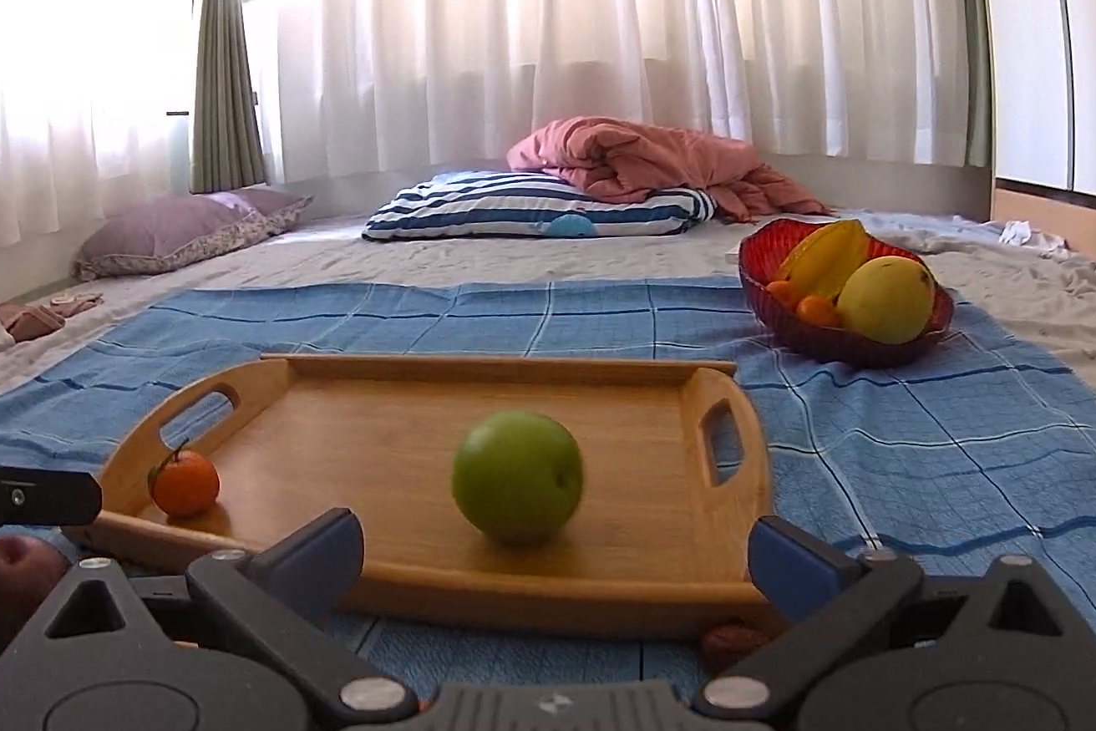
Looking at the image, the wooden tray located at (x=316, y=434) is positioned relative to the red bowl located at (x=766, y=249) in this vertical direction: down.
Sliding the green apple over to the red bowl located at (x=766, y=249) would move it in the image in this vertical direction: up.
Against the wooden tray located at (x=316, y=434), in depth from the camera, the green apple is closer.
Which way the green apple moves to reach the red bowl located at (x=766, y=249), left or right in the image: right.
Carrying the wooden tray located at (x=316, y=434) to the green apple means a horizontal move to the right in the frame.
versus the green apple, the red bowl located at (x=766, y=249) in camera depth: farther
